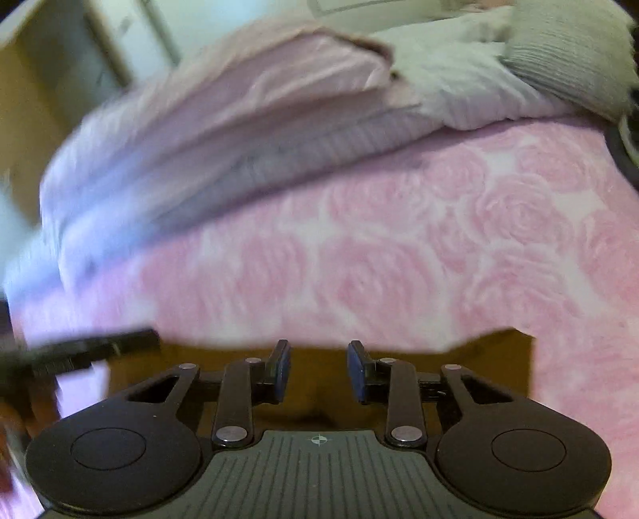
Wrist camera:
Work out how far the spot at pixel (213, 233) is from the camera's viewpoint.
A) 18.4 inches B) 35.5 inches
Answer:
A
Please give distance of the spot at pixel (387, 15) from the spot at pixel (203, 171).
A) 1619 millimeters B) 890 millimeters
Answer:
A
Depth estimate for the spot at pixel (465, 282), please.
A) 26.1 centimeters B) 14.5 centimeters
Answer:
A
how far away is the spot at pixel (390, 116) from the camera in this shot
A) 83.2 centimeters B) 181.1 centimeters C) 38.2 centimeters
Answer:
C
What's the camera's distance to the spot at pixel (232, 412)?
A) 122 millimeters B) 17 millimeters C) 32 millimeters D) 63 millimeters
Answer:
D
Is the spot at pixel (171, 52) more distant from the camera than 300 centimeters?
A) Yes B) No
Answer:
B
